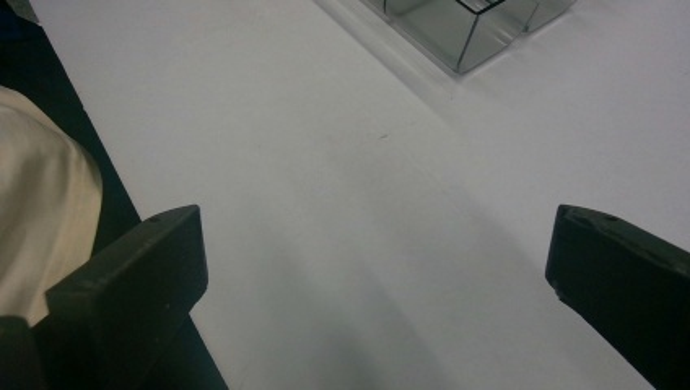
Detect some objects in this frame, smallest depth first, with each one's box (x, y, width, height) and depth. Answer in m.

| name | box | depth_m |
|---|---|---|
| beige cloth | [0, 86, 103, 239] | 0.161 |
| clear plastic box | [368, 0, 206, 73] | 0.183 |

